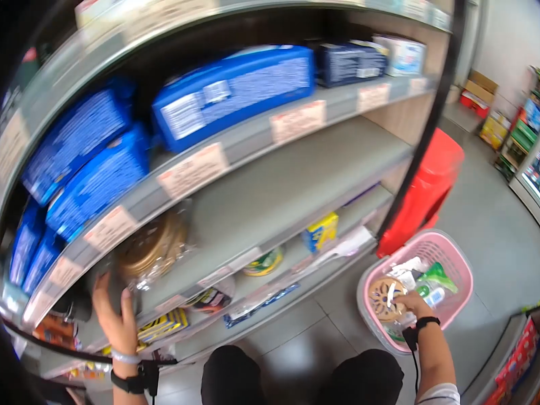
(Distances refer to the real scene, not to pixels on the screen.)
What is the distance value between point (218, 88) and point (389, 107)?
1.335 feet

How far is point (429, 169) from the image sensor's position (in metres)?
0.449

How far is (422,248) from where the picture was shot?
1.994 ft

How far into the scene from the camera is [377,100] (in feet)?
0.685

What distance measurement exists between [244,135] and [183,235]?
0.738ft

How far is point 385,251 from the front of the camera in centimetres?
71.3

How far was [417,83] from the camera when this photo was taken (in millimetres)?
216

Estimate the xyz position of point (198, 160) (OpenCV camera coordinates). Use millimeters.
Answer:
(-58, -33, 158)

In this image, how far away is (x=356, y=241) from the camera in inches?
24.03

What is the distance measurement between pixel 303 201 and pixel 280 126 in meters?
0.191

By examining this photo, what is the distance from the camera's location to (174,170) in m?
0.153

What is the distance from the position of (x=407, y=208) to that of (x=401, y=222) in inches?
2.66

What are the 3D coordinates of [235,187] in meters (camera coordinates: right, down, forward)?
(-0.063, -0.026, 0.375)

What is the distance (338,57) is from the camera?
181 millimetres

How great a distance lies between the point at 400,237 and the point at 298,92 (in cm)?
67.5

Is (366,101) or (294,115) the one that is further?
(366,101)

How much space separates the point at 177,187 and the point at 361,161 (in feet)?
1.123

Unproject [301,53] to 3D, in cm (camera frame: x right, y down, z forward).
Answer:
(2.3, -13.7, 15.3)

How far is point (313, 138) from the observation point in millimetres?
436
